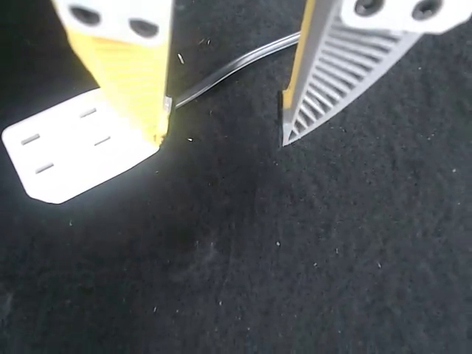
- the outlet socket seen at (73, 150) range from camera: 0.123 meters
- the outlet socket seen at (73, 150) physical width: 0.040 meters
